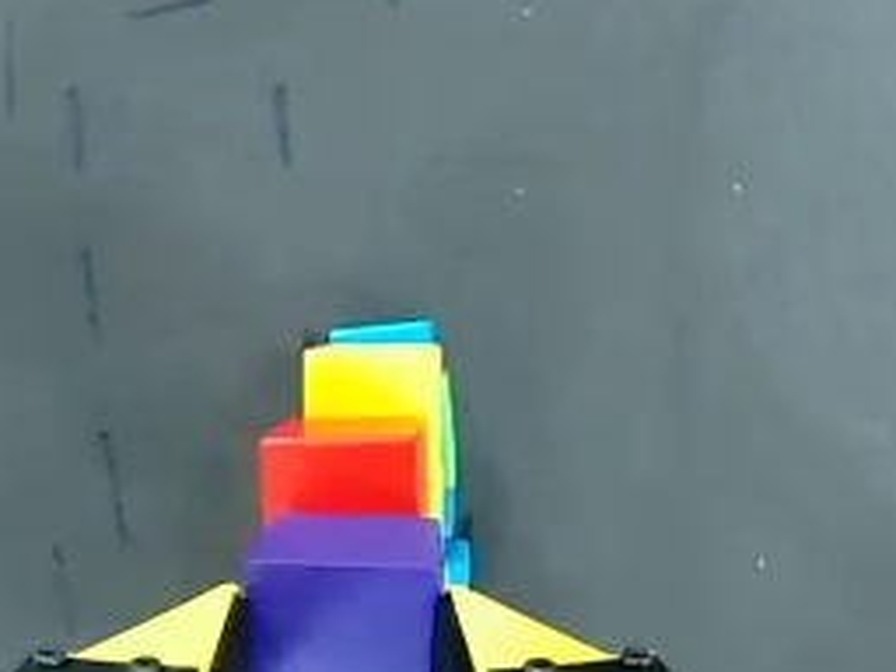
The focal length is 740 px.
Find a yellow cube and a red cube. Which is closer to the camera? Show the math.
Yellow cube: at (355, 379), depth ≈ 16.6 cm
Red cube: at (341, 467), depth ≈ 13.5 cm
Depths: 13.5 < 16.6
Closer: red cube
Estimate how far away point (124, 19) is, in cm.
27.2
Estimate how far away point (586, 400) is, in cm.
24.2
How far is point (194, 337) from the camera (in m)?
0.27
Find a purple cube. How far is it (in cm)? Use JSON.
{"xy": [341, 582], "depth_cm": 10.1}
